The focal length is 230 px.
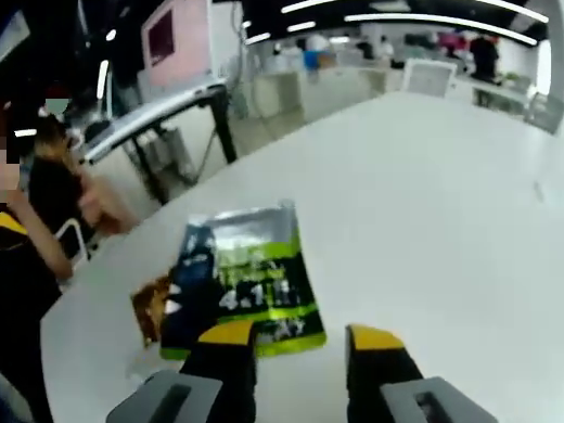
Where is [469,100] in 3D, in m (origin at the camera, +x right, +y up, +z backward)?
(1.570, 0.987, -1.316)

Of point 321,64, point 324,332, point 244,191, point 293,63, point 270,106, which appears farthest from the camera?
point 270,106

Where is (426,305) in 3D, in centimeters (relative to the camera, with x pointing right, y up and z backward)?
(9.5, -6.2, -12.1)

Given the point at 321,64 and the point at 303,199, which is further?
the point at 321,64

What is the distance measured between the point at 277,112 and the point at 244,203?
10.367 feet

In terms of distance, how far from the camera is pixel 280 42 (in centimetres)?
332.3

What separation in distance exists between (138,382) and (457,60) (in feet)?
15.539

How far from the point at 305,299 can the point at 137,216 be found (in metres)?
1.522

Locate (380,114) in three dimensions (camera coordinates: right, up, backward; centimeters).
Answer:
(22.6, 23.1, -47.3)

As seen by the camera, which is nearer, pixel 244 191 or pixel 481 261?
pixel 481 261

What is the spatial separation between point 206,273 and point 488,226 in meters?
0.264

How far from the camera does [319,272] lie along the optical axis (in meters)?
0.166

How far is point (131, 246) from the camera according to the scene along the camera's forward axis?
0.241 metres

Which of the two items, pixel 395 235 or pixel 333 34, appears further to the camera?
pixel 333 34

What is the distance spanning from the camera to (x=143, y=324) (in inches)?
5.86

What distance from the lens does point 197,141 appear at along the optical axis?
1.619 meters

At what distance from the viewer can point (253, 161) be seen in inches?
14.03

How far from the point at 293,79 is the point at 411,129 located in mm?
2856

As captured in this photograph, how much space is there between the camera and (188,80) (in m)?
0.375

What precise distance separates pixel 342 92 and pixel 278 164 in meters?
2.315

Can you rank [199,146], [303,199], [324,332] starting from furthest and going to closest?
[199,146] → [303,199] → [324,332]

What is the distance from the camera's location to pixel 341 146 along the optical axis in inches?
13.53

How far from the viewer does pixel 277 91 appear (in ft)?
9.517
